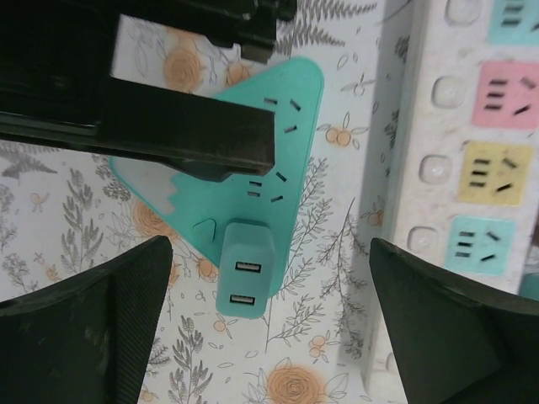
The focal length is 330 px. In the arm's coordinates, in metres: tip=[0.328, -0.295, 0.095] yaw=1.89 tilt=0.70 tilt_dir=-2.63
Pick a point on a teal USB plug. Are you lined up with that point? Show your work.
Teal USB plug: at (245, 271)
Going straight down, the gripper lands at: (284, 217)
Error right in the picture ≈ -0.013 m
Error up in the picture ≈ -0.017 m
Picture right, in the arm's axes = (cos(yaw), sin(yaw)) = (cos(1.89), sin(1.89)) = (-0.314, 0.949)
Picture up, in the arm's axes = (-sin(yaw), cos(yaw)) = (-0.949, -0.314)
Move = error right × picture right + error up × picture up = -0.013 × (-0.314, 0.949) + (-0.017) × (-0.949, -0.314) = (0.020, -0.007) m
New position = tip + move = (0.328, -0.295) + (0.020, -0.007) = (0.348, -0.302) m
Length of the move = √(0.020² + (-0.007)²) = 0.021 m
Lined up (within 0.02 m)? 0.021 ≥ 0.02, so no
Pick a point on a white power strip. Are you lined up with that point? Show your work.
White power strip: at (438, 126)
Going straight down, the gripper lands at: (284, 217)
Error right in the picture ≈ 0.085 m
Error up in the picture ≈ 0.053 m
Picture right, in the arm's axes = (cos(yaw), sin(yaw)) = (cos(1.89), sin(1.89)) = (-0.314, 0.949)
Picture up, in the arm's axes = (-sin(yaw), cos(yaw)) = (-0.949, -0.314)
Move = error right × picture right + error up × picture up = 0.085 × (-0.314, 0.949) + 0.053 × (-0.949, -0.314) = (-0.077, 0.064) m
New position = tip + move = (0.328, -0.295) + (-0.077, 0.064) = (0.251, -0.231) m
Length of the move = √((-0.077)² + 0.064²) = 0.100 m
Lined up (within 0.02 m)? 0.100 ≥ 0.02, so no
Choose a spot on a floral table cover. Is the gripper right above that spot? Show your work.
Floral table cover: at (324, 328)
Going straight down, the gripper lands at: (284, 217)
Error right in the picture ≈ 0.027 m
Error up in the picture ≈ -0.093 m
Picture right, in the arm's axes = (cos(yaw), sin(yaw)) = (cos(1.89), sin(1.89)) = (-0.314, 0.949)
Picture up, in the arm's axes = (-sin(yaw), cos(yaw)) = (-0.949, -0.314)
Move = error right × picture right + error up × picture up = 0.027 × (-0.314, 0.949) + (-0.093) × (-0.949, -0.314) = (0.080, 0.055) m
New position = tip + move = (0.328, -0.295) + (0.080, 0.055) = (0.408, -0.240) m
Length of the move = √(0.080² + 0.055²) = 0.097 m
Lined up (within 0.02 m)? 0.097 ≥ 0.02, so no
